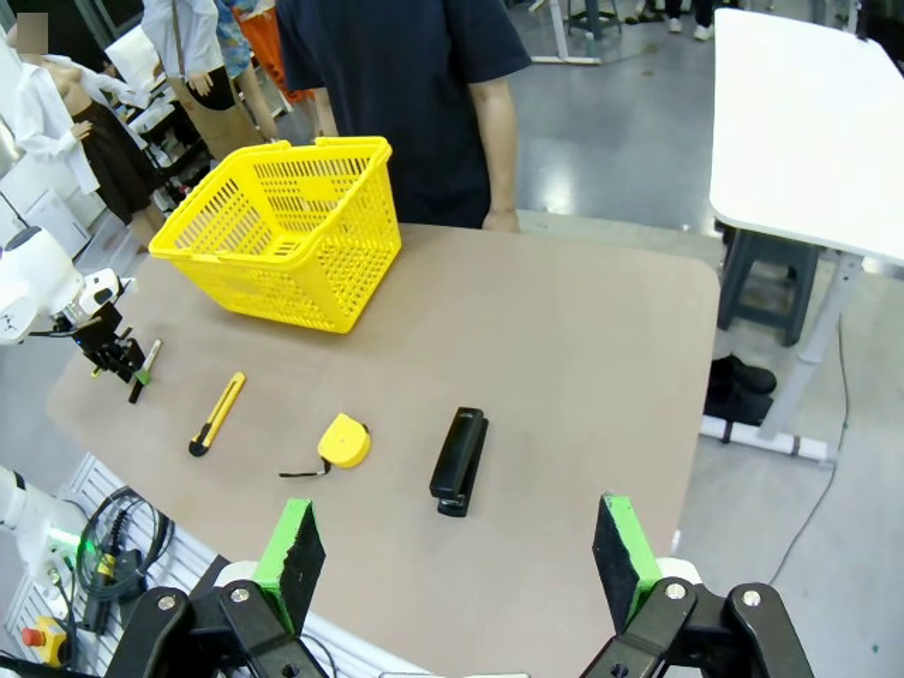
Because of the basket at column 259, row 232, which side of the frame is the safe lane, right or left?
right

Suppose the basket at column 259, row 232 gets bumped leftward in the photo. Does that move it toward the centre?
no

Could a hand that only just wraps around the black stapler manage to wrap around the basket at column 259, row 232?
no

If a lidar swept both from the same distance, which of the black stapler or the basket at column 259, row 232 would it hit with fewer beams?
the black stapler

